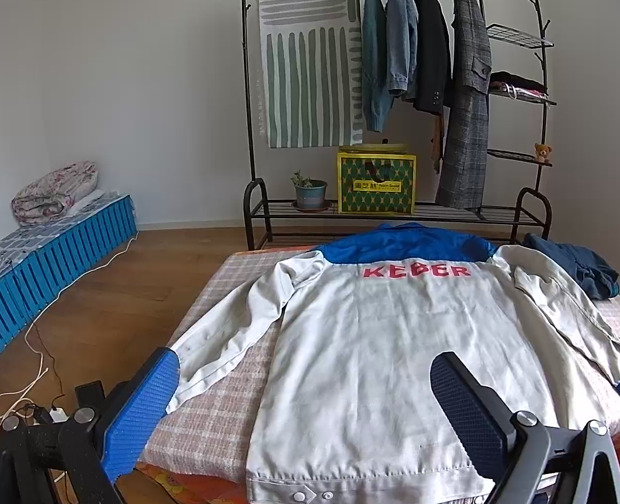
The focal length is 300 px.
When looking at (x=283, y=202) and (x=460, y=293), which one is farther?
(x=283, y=202)

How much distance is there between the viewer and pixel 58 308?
1.180m

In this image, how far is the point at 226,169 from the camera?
5.554 feet

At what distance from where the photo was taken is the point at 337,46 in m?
1.019

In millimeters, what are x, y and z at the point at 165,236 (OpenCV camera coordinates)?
(-972, -116, 1896)

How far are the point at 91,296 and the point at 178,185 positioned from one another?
854 millimetres

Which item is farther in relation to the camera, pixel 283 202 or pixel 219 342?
pixel 283 202

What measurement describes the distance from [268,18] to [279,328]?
45.07 inches

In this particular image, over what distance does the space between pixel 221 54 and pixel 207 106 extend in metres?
0.318

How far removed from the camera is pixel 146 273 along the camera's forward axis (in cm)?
147.8

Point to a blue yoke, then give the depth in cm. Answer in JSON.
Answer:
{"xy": [406, 244], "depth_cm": 80.9}

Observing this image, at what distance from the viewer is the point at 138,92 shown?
1.478m

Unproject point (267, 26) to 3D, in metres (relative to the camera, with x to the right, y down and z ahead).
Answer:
(-0.160, -0.899, 0.958)

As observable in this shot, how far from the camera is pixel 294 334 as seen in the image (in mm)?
539

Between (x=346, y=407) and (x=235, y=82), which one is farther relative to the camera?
(x=235, y=82)

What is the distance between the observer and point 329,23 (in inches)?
38.03

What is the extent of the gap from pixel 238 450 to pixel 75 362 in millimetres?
991

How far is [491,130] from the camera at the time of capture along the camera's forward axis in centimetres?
140.7
